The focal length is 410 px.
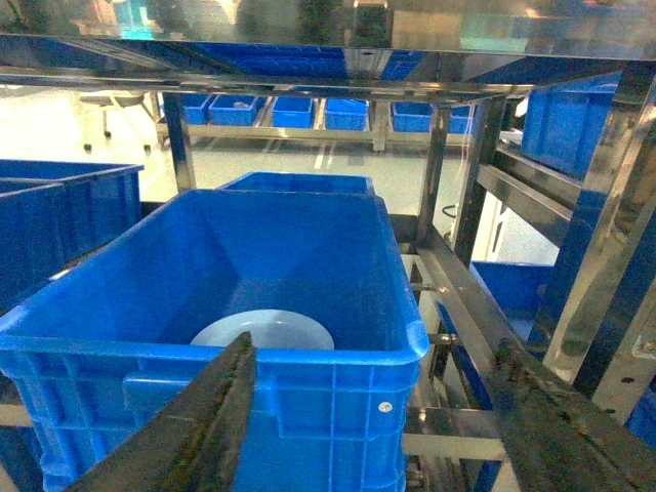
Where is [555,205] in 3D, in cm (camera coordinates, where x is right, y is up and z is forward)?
(39.0, 9.1, 72.3)

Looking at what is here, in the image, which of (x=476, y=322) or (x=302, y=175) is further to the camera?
(x=302, y=175)

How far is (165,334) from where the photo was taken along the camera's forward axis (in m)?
0.570

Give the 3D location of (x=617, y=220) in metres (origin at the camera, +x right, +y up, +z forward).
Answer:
(0.244, 0.031, 0.350)

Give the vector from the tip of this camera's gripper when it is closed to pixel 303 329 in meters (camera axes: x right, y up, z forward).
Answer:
(-0.053, -0.080, 0.473)

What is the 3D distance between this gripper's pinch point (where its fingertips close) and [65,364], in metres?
0.275

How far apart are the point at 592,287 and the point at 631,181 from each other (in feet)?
0.345

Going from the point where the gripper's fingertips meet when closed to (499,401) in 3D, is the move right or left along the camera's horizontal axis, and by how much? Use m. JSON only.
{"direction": "right", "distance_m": 0.028}

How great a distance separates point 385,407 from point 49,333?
284mm

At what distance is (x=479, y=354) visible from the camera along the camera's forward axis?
0.604 metres

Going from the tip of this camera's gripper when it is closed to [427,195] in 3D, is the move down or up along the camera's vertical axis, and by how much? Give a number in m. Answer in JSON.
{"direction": "up", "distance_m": 0.181}

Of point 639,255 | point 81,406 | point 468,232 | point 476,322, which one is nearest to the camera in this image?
point 81,406

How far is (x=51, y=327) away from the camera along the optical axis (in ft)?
1.133

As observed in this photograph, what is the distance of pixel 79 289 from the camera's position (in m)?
0.385

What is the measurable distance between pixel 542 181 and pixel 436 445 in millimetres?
594

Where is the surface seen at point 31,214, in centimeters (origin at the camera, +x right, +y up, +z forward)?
(-53.8, 7.4, 72.0)

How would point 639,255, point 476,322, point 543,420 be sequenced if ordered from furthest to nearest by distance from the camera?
point 476,322, point 639,255, point 543,420

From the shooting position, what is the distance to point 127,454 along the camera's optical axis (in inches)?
2.49

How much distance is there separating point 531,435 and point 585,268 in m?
0.358

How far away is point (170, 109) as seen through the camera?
1.006m

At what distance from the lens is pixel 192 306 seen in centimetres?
64.2

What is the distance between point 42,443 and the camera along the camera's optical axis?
336 mm

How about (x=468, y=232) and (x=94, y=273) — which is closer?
(x=94, y=273)

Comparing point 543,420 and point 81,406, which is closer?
point 543,420

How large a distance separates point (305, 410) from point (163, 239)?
382mm

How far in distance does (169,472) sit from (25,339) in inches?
11.76

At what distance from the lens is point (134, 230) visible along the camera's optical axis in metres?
0.503
